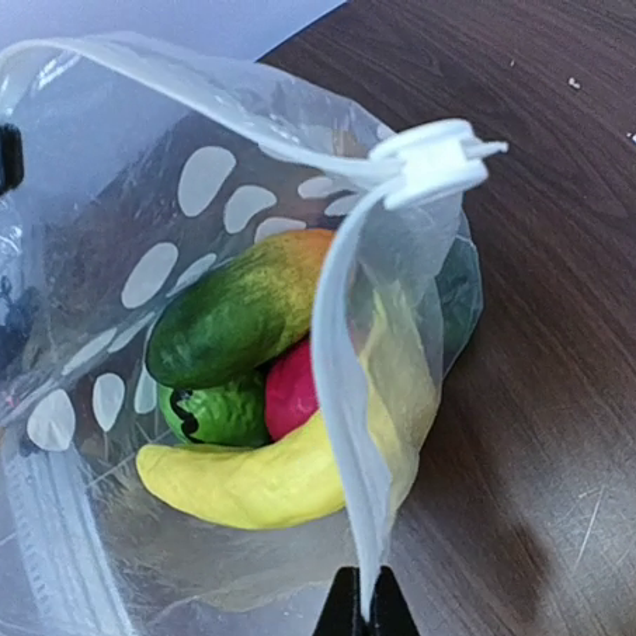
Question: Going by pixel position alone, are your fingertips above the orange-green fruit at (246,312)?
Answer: no

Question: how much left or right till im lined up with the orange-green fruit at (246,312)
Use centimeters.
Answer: left: 5.4 cm

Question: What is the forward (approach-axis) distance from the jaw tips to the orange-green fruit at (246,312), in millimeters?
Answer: around 136 mm

